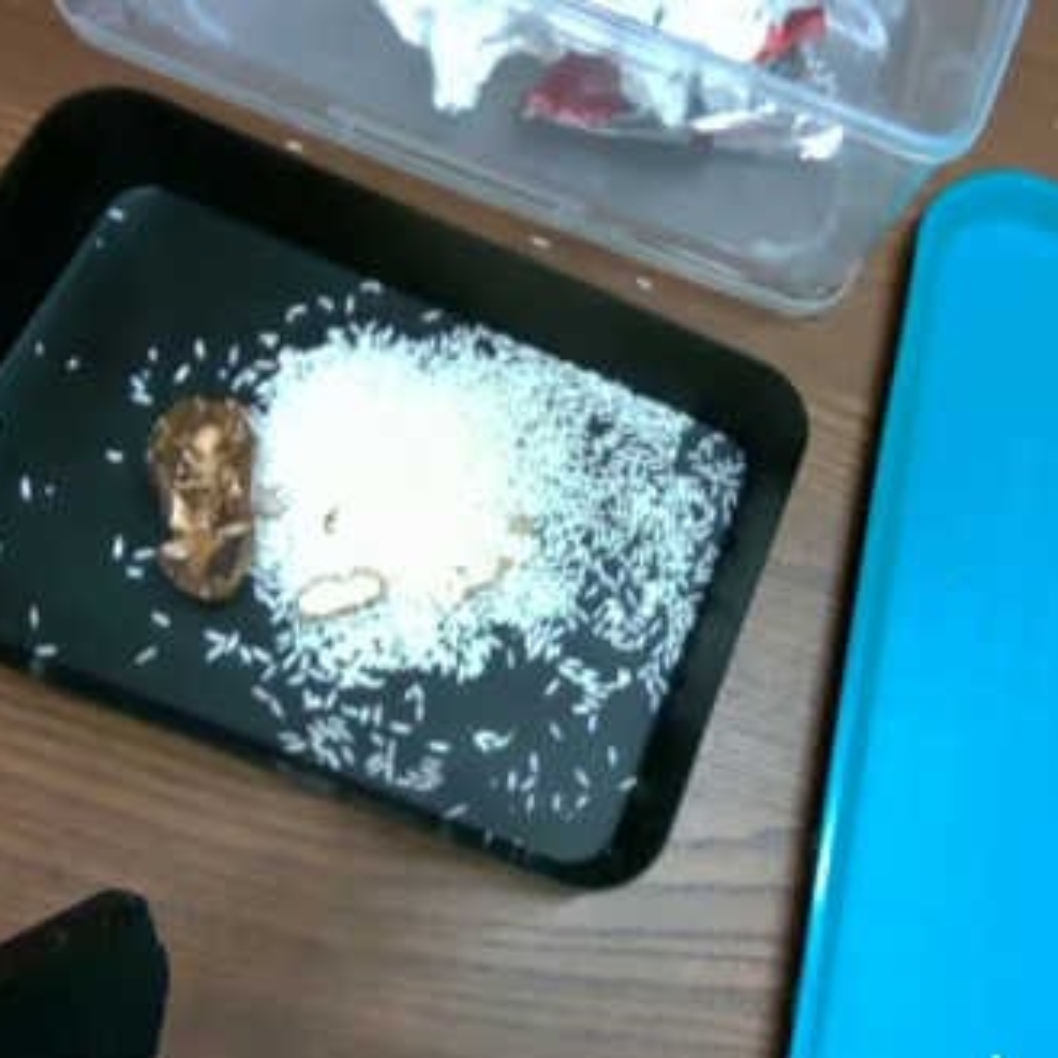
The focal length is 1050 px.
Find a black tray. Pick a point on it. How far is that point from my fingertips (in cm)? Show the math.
Where the fingertips would meet: at (656, 952), depth ≈ 9.5 cm
Black tray: at (152, 229), depth ≈ 36.7 cm
Ahead = object depth - fingertip depth = 36.7 - 9.5 = 27.2 cm
Right of the fingertips ≈ -18.1 cm
Down from the fingertips ≈ -15.8 cm
Straight-line distance = √(ahead² + right² + down²) = √(27.2² + (-18.1)² + (-15.8)²) = 36.3 cm
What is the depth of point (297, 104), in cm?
38.6
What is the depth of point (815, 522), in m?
0.39
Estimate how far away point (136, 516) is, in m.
0.34
